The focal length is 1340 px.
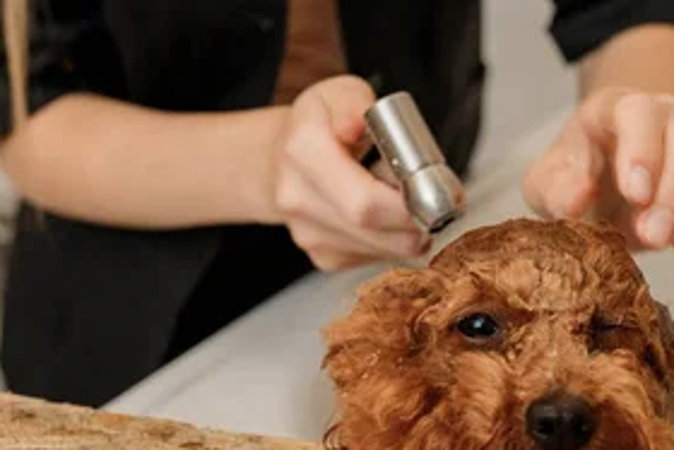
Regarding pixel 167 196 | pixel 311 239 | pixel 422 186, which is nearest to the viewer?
pixel 422 186

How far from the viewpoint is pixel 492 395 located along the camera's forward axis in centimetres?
43

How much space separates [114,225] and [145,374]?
0.09m

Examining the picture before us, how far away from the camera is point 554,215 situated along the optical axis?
1.73 ft

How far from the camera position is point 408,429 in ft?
1.47

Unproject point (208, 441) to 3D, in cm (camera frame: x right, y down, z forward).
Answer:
(-5, 9, 54)

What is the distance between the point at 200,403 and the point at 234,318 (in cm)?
19

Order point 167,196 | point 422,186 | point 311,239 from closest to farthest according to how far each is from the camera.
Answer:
1. point 422,186
2. point 311,239
3. point 167,196

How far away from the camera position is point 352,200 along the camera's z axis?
1.75 feet

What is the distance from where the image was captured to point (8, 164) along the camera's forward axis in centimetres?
84

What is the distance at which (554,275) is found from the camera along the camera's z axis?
1.56ft

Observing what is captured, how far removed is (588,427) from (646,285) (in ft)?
0.29

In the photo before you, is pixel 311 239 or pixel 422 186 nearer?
pixel 422 186

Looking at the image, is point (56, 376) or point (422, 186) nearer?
point (422, 186)

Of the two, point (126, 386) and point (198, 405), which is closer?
point (198, 405)

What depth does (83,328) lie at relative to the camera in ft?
2.87

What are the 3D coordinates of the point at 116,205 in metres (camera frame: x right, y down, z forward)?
(-0.13, -0.01, 0.79)

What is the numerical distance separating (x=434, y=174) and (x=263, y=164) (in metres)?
0.18

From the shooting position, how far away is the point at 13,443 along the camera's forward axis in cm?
53

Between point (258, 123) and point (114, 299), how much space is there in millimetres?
232

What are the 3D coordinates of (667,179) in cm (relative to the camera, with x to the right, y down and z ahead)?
(13, -2, 52)

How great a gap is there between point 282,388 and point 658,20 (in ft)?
1.13

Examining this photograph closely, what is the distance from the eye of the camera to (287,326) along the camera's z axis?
2.33 feet
